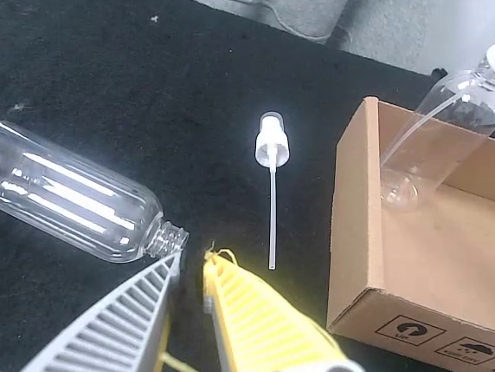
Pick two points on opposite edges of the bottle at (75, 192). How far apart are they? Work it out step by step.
Real span ≈ 4.3 cm
Endpoints: (55, 235), (91, 162)
Span in pixels = √((91 - 55)² + (235 - 162)²) = 81 px
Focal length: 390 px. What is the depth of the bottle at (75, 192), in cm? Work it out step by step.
Distance = focal length × real span / span in pixels = 390 × 4.3 / 81 = 20.7 cm
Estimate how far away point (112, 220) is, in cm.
19.4
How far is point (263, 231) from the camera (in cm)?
23.9
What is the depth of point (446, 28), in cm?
50.5
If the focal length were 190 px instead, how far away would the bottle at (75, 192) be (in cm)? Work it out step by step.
Distance = focal length × real span / span in pixels = 190 × 4.3 / 81 = 10.1 cm
